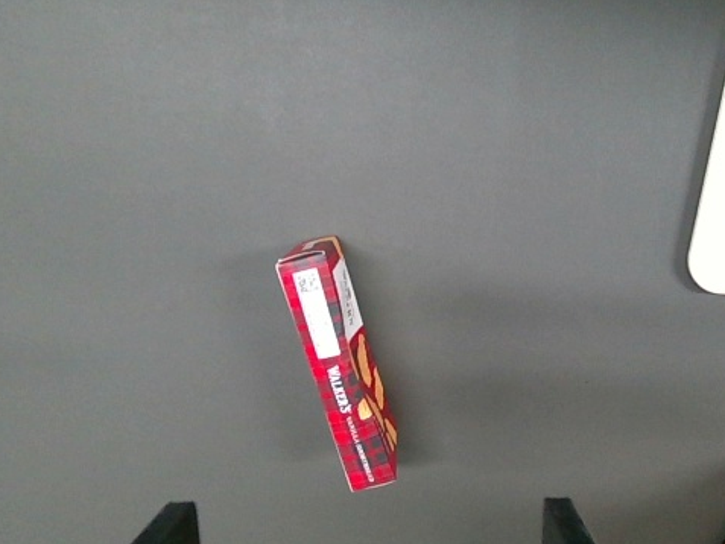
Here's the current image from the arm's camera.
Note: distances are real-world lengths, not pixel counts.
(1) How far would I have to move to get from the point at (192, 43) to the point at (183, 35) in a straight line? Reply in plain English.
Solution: Straight-line distance, the point at (192, 43) to the point at (183, 35): 1.0 cm.
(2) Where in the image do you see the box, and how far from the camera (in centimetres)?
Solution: (342, 362), 48.5 cm
